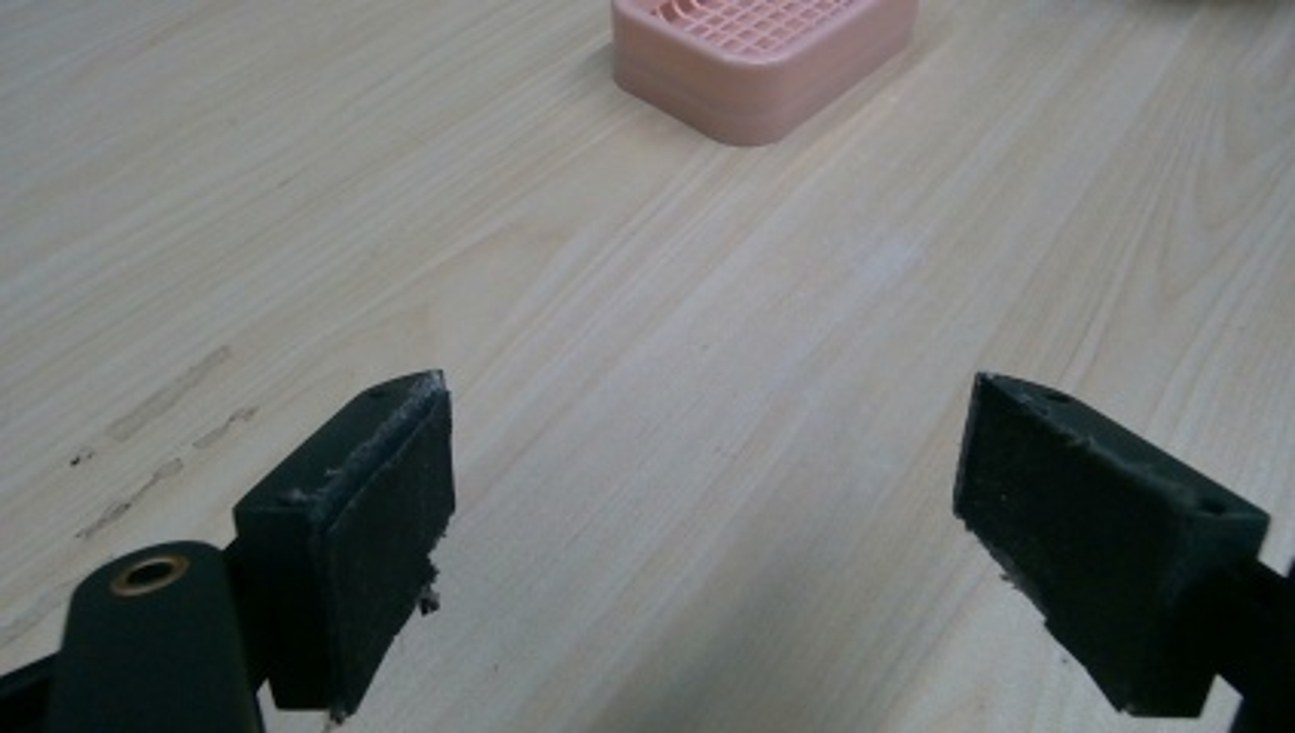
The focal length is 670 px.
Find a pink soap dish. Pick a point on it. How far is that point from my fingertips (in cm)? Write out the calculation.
Where the fingertips would meet: at (704, 410), depth ≈ 11.4 cm
Pink soap dish: at (740, 65), depth ≈ 23.5 cm
Forward = object depth − fingertip depth = 23.5 − 11.4 = 12.1 cm
Right of the fingertips ≈ 2.3 cm
Down from the fingertips ≈ -11.5 cm
Total distance = √(forward² + right² + down²) = √(12.1² + 2.3² + (-11.5)²) = 16.9 cm
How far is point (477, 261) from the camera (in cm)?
23.1
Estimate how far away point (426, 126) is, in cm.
27.2
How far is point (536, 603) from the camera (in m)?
0.167
